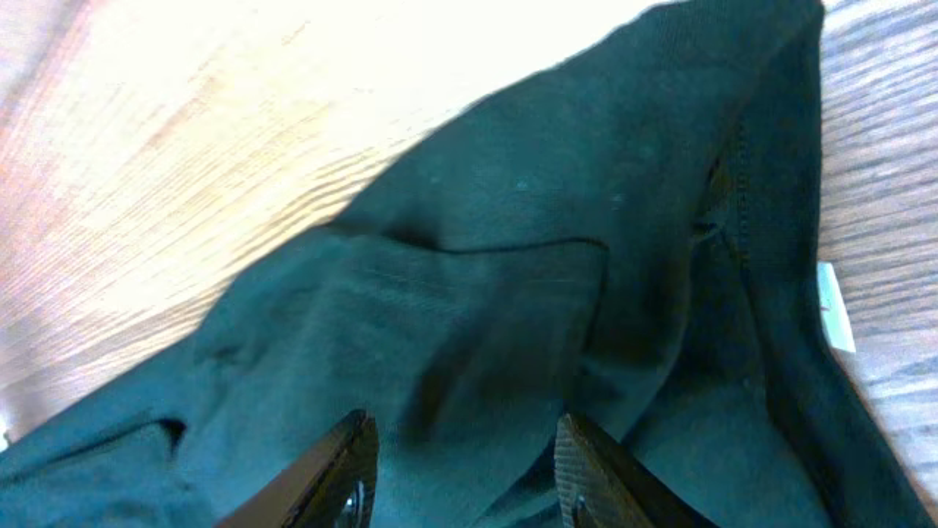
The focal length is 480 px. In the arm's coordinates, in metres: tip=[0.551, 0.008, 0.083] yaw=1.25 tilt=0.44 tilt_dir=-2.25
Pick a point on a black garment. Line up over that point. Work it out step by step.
Black garment: pixel (562, 270)
Where the gripper would land: (564, 299)
Offset right in the image ≈ 0.001 m
Offset up in the image ≈ 0.014 m
Image right, in the arm's axes = (cos(yaw), sin(yaw)) = (cos(1.25), sin(1.25)) = (0.315, 0.949)
Image up, in the arm's axes = (-sin(yaw), cos(yaw)) = (-0.949, 0.315)
Move = offset right * image right + offset up * image up = 0.001 * (0.315, 0.949) + 0.014 * (-0.949, 0.315) = (-0.013, 0.005) m
Target = tip + move = (0.551, 0.008) + (-0.013, 0.005) = (0.538, 0.013) m
Length of the move = sqrt((-0.013)^2 + 0.005^2) = 0.014 m
Lined up already (within 0.02 m)? 0.014 < 0.02, so yes
